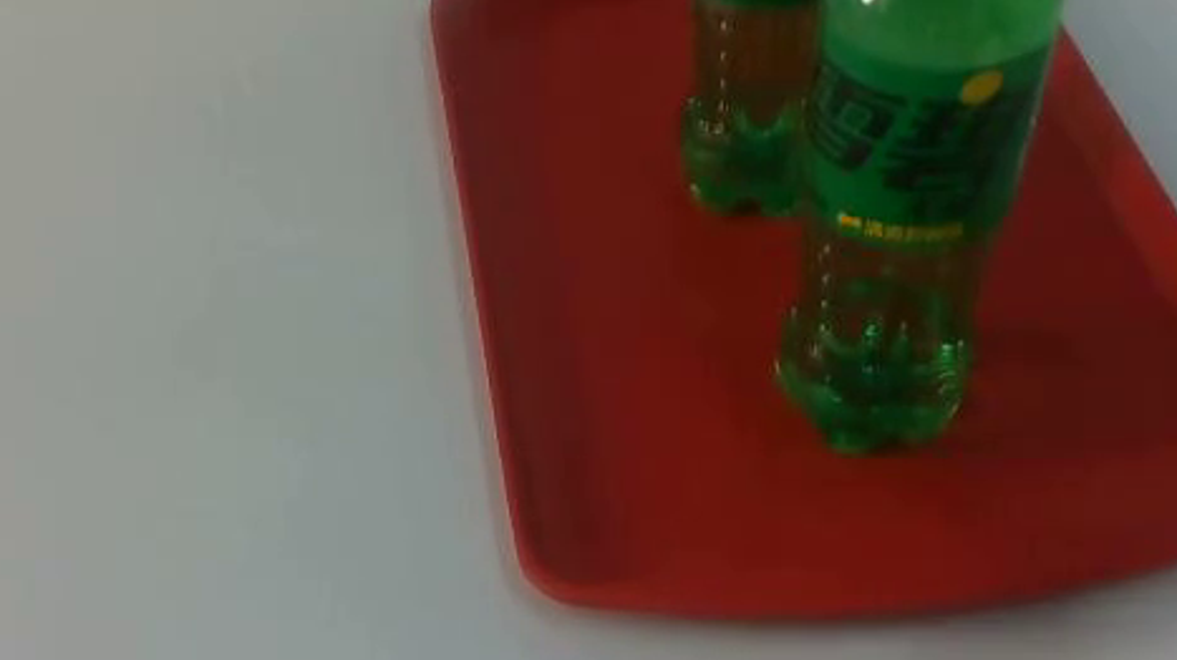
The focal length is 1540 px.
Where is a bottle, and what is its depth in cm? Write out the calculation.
Location: (918, 180)
Endpoints: (804, 137), (1022, 163)
Size in pixels = √((1022 - 804)² + (163 - 137)²) = 220 px
Real size ≈ 5.9 cm
Depth = focal length × real size / size in pixels = 1540 × 5.9 / 220 = 41.3 cm
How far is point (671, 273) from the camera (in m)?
0.57
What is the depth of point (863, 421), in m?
0.50
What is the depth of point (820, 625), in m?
0.47
